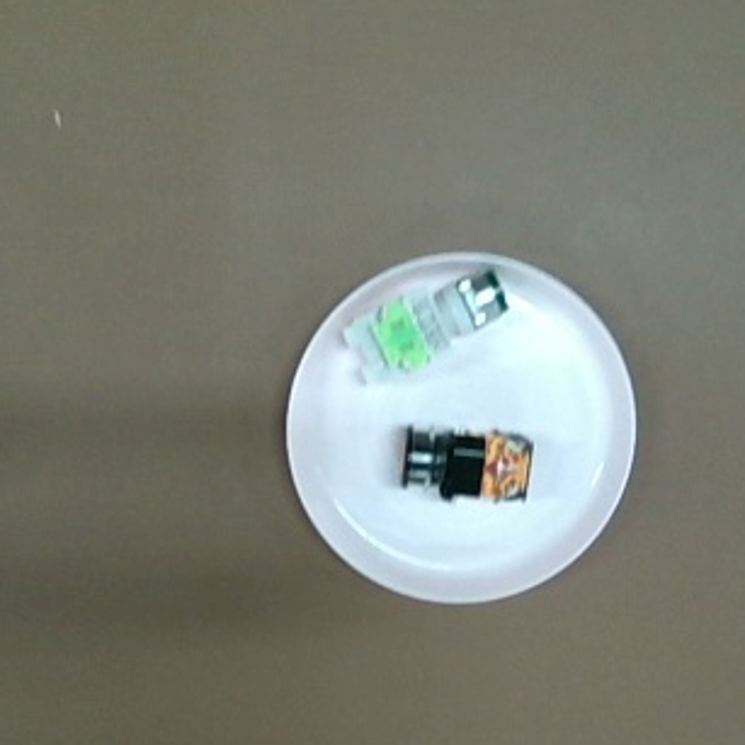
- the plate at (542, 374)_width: 18.5 centimeters
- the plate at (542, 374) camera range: 50.2 centimeters
